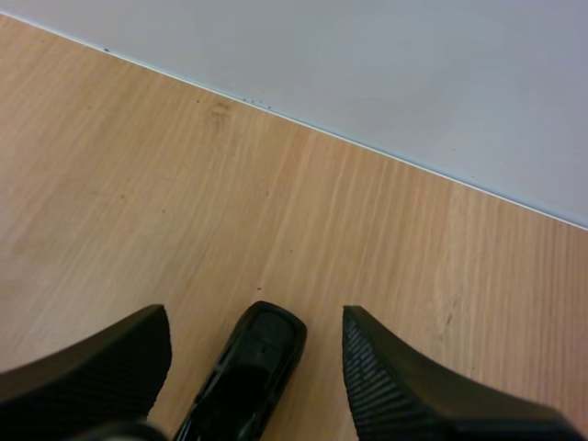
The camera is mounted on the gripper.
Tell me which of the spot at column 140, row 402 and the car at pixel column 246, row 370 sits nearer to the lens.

The spot at column 140, row 402

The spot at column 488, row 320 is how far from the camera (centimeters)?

16.4 cm

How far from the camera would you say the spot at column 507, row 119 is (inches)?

6.9 in

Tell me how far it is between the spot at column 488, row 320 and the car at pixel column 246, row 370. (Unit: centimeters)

11.4 cm

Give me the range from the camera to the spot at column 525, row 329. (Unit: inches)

6.5 in

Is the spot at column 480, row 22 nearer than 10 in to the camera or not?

Yes

